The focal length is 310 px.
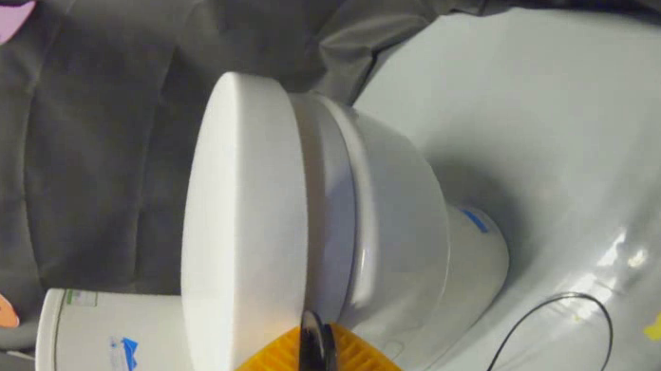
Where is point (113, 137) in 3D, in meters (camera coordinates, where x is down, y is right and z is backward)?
(-0.184, -0.649, -0.741)

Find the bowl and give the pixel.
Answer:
(399, 233)

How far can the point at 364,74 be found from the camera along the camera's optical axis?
3.183 feet

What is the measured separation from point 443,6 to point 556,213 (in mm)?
720

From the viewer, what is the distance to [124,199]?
0.839 meters

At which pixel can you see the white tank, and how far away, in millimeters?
(111, 364), 306 millimeters

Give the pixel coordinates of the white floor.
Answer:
(584, 148)

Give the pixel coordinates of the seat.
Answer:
(330, 205)

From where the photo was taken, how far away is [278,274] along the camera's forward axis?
0.423ft

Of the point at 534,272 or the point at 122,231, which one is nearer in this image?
the point at 534,272

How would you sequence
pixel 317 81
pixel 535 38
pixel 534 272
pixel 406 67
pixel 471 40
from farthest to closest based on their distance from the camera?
pixel 317 81 → pixel 406 67 → pixel 471 40 → pixel 535 38 → pixel 534 272

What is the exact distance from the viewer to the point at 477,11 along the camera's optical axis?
580mm

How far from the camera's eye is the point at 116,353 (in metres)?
0.334

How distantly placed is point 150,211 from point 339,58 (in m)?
0.866

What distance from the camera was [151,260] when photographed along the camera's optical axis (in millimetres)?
977

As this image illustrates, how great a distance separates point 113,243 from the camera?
86.1cm

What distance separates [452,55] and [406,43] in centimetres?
23.5

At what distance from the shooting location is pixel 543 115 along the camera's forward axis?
436mm

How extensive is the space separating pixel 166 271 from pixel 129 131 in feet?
2.103

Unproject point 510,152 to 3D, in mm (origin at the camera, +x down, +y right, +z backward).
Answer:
(-76, 329, -487)

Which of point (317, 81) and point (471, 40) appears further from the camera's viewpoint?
point (317, 81)

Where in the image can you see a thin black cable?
(612,336)
